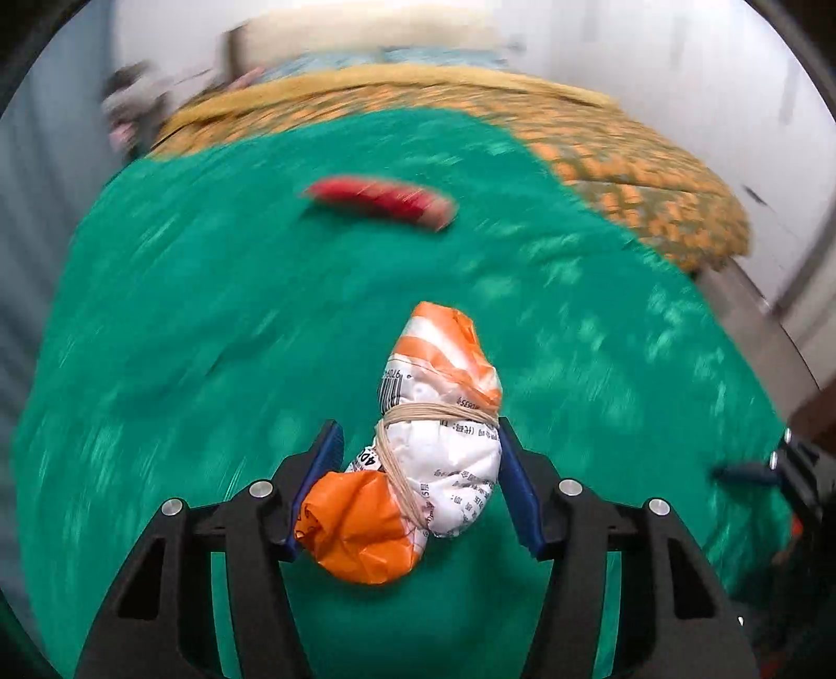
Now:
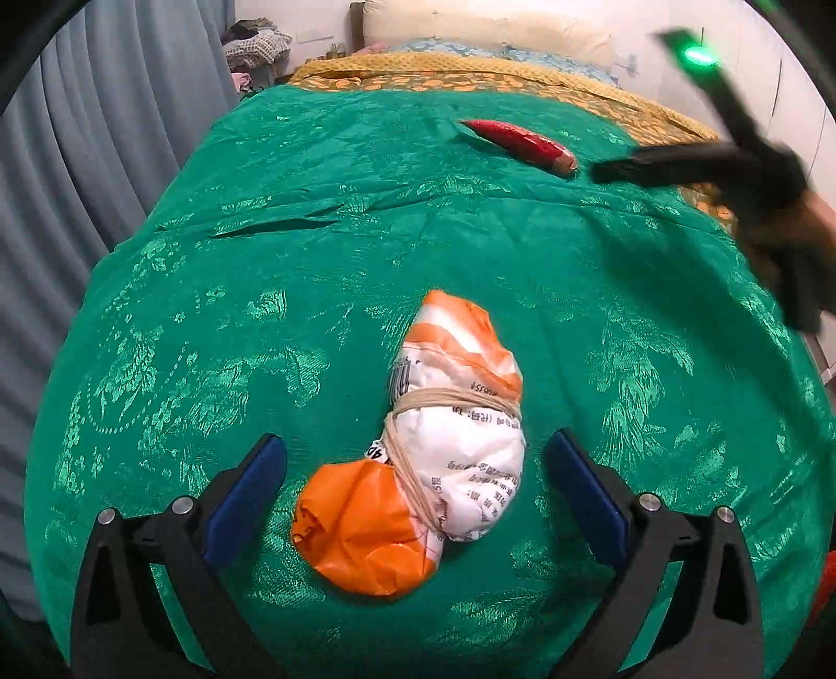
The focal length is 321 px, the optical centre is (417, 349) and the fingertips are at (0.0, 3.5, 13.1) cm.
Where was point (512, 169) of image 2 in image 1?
[372, 245]
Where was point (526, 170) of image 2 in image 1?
[390, 239]
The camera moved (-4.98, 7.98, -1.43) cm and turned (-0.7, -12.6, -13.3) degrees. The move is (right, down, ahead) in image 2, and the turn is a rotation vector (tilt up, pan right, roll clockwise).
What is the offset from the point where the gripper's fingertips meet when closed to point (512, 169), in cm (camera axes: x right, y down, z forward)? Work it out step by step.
Match in image 1: (372, 245)
Lens distortion: too large to triangulate
Estimated depth ≈ 24.1 cm
Right of the camera ≈ 8.3 cm
Down from the camera ≈ -15.9 cm
From the fingertips = (right, down, depth) - fingertips = (8.3, -15.9, 24.1) - (0.0, 3.5, 13.1) = (8.3, -19.4, 11.0) cm
Would closing now pinch that exact spot? no
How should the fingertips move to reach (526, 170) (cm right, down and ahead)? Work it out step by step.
Match in image 1: (390, 239)
Lens distortion: too large to triangulate
Estimated depth ≈ 24.4 cm
Right of the camera ≈ 9.9 cm
Down from the camera ≈ -16.2 cm
From the fingertips = (right, down, depth) - fingertips = (9.9, -16.2, 24.4) - (0.0, 3.5, 13.1) = (9.9, -19.7, 11.3) cm
Would closing now pinch that exact spot? no
